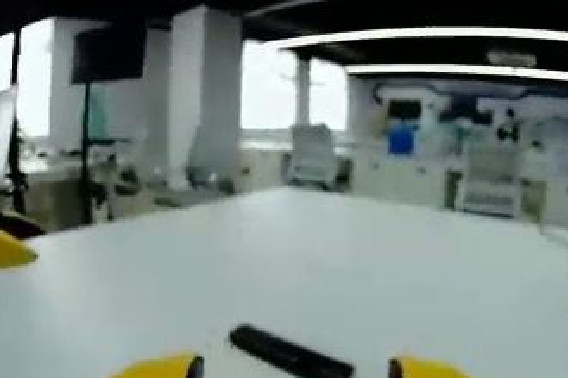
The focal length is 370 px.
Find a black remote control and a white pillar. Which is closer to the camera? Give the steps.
Black remote control: pixel (309, 366), depth ≈ 33.7 cm
White pillar: pixel (206, 38), depth ≈ 388.9 cm
Comparison: 33.7 < 388.9
Answer: black remote control
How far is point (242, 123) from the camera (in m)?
4.598
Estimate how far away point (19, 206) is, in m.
0.827
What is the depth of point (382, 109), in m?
4.470
